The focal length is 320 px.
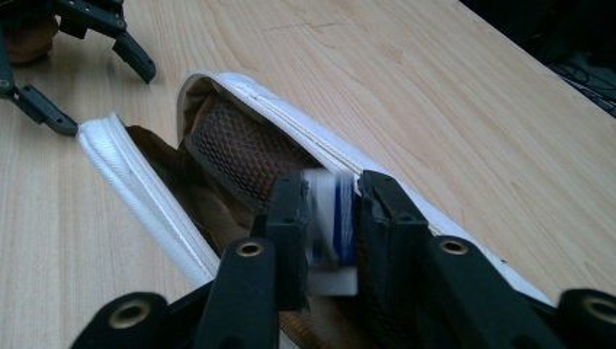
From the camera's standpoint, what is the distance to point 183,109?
0.612ft

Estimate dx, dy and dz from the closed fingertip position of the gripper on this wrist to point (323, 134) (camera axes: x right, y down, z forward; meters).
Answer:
(-0.002, -0.023, 0.020)

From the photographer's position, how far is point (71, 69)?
29.2 cm

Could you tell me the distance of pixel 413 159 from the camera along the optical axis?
27.3cm

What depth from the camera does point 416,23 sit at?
0.413m

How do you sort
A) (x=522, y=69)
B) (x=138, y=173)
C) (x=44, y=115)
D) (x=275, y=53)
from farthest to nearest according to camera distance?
(x=522, y=69) → (x=275, y=53) → (x=44, y=115) → (x=138, y=173)

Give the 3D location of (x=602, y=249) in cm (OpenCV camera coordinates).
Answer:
(22.6, 5.8, 24.1)

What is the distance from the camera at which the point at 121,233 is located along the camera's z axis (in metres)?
0.205

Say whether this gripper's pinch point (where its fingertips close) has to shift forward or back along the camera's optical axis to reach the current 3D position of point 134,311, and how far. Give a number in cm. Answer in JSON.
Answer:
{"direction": "back", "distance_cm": 5.9}

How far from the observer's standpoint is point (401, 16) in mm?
421

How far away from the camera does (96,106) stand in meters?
0.268

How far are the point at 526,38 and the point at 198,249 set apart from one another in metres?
1.761

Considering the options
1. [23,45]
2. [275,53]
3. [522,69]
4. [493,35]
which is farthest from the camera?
[493,35]

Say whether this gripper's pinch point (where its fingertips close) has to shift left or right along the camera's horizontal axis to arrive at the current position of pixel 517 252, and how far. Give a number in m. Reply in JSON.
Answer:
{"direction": "right", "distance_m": 0.146}

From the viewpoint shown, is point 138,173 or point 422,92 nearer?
point 138,173

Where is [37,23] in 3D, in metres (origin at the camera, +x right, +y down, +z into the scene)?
(-0.219, -0.122, 0.254)

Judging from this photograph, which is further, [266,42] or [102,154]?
[266,42]

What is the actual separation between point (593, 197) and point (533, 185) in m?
0.053

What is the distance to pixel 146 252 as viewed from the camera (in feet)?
0.656

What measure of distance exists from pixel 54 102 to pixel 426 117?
33.3 centimetres

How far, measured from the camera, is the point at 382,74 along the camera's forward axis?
339 millimetres

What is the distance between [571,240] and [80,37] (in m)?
0.444

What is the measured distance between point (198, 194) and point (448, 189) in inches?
7.63

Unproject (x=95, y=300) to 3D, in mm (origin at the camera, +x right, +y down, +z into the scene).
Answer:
(-122, 73, 180)

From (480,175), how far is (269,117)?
0.697 feet

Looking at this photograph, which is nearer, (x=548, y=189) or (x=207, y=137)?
(x=207, y=137)

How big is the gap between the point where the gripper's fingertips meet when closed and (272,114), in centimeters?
5.1
